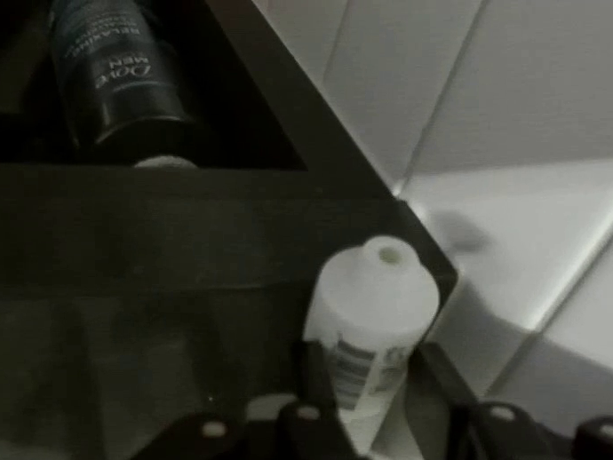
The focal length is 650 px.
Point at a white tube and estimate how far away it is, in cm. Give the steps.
Pixel: (370, 320)
Edge pixels: (307, 311), (408, 359)
Size in pixels = √((408 − 307)² + (359 − 311)²) = 112 px
True size ≈ 2.8 cm
Distance = focal length × true size ÷ size in pixels = 650 × 2.8 ÷ 112 = 16.2 cm
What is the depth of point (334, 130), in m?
0.243
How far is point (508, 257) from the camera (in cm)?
17.3
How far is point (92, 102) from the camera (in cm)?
28.4
